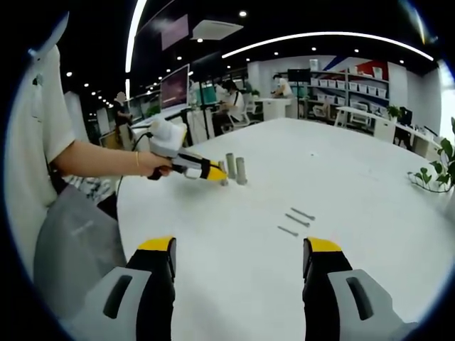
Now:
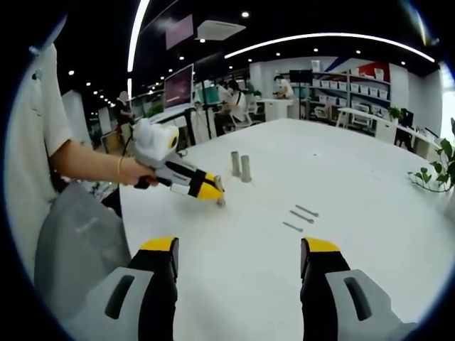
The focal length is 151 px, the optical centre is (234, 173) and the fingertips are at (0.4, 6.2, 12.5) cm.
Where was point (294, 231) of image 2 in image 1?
[288, 236]
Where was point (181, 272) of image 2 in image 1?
[179, 272]
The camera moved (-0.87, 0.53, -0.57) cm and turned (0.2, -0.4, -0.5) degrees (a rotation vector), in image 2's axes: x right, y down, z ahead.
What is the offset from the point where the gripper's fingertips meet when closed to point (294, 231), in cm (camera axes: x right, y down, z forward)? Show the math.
Same point in image 1: (288, 236)
Lens distortion: too large to triangulate
Depth ≈ 22.7 cm
Right of the camera ≈ 9.9 cm
Down from the camera ≈ 9.8 cm
From the fingertips = (right, down, depth) - fingertips = (9.9, 9.8, 22.7) - (0.4, 6.2, 12.5) = (9.5, 3.6, 10.2) cm
Between the fingers? no
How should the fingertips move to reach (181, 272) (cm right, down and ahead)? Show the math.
Same point in image 1: (179, 272)
Lens distortion: too large to triangulate
Depth ≈ 17.8 cm
Right of the camera ≈ -7.9 cm
Down from the camera ≈ 14.6 cm
From the fingertips = (right, down, depth) - fingertips = (-7.9, 14.6, 17.8) - (0.4, 6.2, 12.5) = (-8.3, 8.4, 5.3) cm
Between the fingers? no
